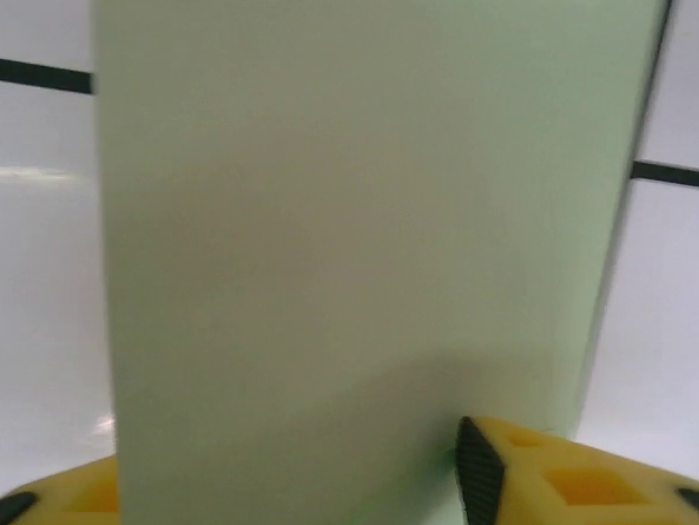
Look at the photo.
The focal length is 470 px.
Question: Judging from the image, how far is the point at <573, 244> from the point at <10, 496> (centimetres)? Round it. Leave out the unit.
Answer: 11

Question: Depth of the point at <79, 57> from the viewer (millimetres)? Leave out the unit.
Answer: 87

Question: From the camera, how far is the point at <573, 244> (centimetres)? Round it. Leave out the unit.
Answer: 11

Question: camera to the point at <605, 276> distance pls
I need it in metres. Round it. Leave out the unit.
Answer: 0.11

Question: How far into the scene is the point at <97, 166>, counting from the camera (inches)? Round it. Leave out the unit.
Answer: 4

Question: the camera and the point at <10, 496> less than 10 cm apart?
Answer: Yes.

